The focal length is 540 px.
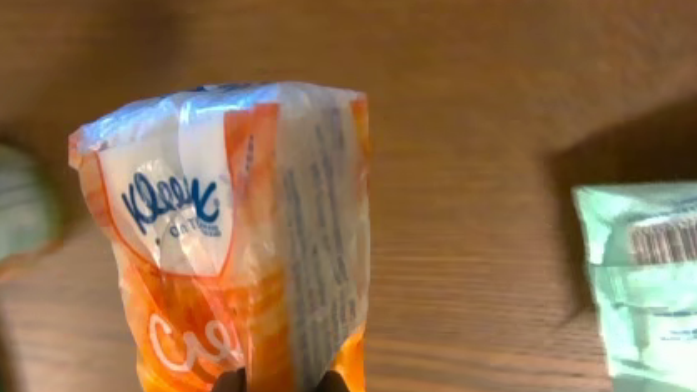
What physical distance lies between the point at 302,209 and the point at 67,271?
237 mm

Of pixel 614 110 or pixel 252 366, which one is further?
pixel 614 110

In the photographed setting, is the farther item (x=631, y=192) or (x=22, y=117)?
(x=22, y=117)

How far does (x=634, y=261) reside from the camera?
0.20m

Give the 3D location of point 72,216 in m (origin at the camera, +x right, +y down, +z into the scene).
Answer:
(-0.139, 0.010, 0.256)

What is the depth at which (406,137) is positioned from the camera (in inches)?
8.67

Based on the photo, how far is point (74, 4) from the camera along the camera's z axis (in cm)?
23.2

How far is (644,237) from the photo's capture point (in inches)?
7.77

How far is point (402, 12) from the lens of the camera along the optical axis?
21.1cm

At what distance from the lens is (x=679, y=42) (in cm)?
19.8

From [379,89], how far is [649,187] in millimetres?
101

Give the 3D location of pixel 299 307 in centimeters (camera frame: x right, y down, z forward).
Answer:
(-0.7, 1.6, 7.7)

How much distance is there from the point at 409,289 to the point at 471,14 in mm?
111

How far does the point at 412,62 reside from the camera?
21.4cm

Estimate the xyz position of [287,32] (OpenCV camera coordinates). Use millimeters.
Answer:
(-25, -66, 219)

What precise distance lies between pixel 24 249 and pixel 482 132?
207mm

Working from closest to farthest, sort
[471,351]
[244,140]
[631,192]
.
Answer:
[244,140] → [631,192] → [471,351]

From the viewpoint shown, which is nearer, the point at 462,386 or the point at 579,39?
the point at 579,39

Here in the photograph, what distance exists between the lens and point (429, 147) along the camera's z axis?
0.720 ft

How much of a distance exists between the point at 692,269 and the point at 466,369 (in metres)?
0.09

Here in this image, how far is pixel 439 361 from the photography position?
0.779 ft

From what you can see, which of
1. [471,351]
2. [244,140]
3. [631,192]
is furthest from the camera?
[471,351]

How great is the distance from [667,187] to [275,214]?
174 millimetres
